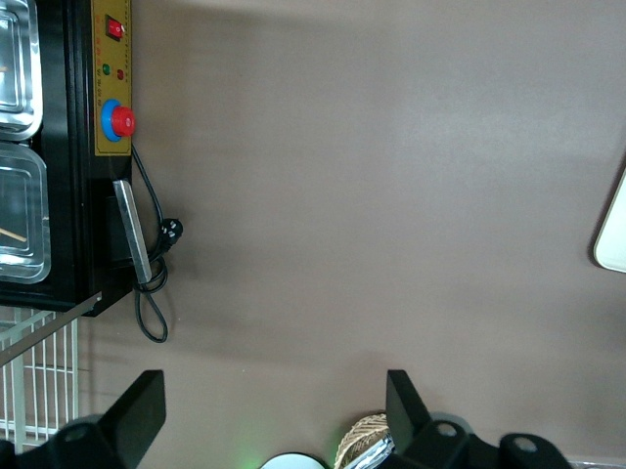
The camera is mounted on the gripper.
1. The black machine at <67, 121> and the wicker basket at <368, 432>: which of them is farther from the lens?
the wicker basket
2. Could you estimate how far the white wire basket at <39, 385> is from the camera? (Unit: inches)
around 27.4 in
